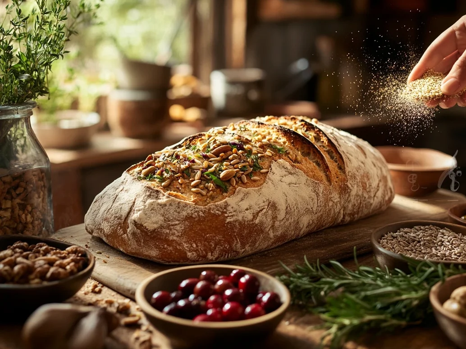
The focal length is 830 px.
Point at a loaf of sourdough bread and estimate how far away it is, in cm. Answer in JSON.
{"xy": [240, 192], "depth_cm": 78.7}
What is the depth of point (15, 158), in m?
0.78
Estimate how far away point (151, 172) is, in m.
0.80
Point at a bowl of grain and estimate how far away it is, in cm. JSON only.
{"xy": [434, 245], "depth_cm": 76.8}
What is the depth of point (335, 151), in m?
0.90
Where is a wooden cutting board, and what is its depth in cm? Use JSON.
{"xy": [267, 260], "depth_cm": 79.3}
